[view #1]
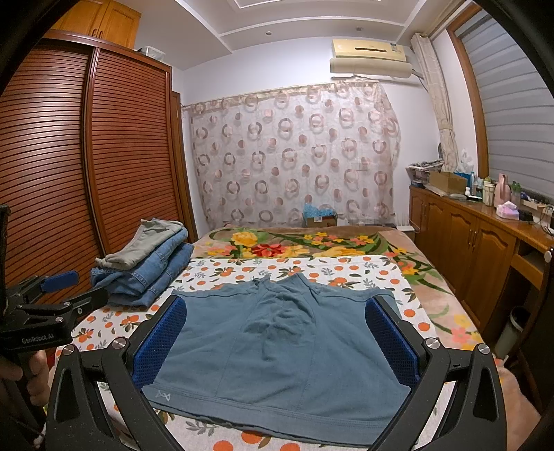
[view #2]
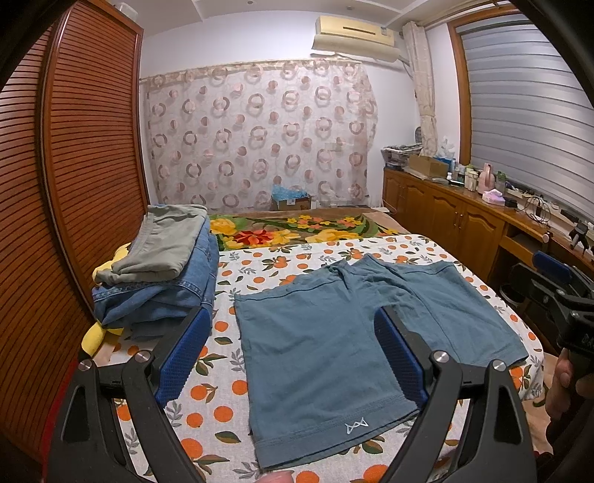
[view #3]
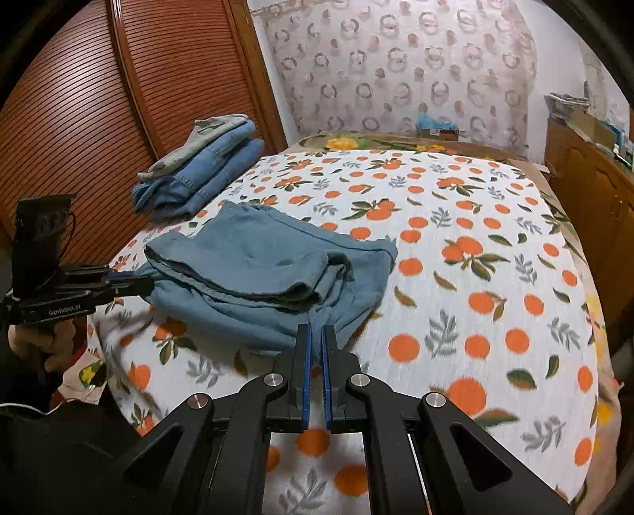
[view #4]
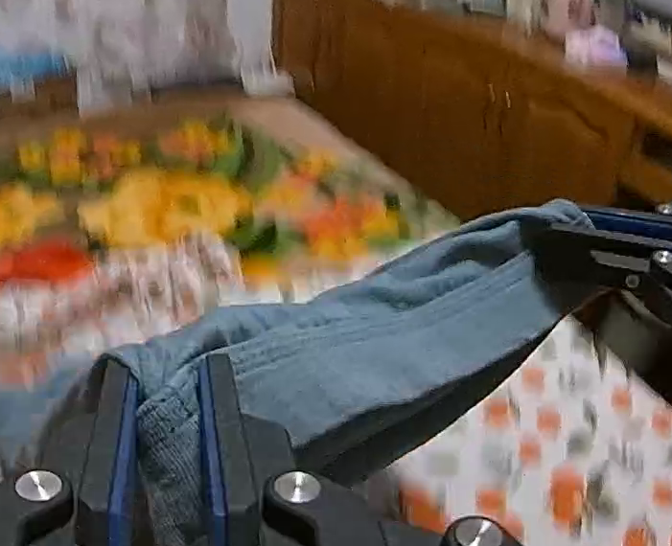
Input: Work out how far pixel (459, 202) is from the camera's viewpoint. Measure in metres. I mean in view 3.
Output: roughly 0.26 meters
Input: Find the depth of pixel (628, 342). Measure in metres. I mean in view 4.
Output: roughly 1.53 meters
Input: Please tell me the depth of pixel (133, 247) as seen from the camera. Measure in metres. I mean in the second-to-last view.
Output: roughly 0.41 meters
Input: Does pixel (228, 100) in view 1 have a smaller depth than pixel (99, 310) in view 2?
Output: no
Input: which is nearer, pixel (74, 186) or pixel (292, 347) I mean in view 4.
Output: pixel (292, 347)
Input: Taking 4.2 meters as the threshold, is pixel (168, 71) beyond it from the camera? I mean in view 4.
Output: no
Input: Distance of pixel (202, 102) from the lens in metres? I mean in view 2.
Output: roughly 1.64 meters
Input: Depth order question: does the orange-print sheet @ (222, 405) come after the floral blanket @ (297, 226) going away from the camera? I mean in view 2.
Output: no
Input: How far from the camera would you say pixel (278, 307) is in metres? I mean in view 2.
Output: roughly 0.34 meters
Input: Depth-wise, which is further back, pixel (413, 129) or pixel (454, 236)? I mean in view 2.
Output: pixel (413, 129)
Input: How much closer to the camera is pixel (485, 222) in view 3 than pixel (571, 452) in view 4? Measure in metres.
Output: 0.12 meters
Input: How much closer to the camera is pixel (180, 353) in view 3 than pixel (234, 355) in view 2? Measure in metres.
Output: 0.06 meters
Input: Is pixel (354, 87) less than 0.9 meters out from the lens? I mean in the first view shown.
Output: no
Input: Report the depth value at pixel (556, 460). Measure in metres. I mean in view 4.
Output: roughly 0.35 meters
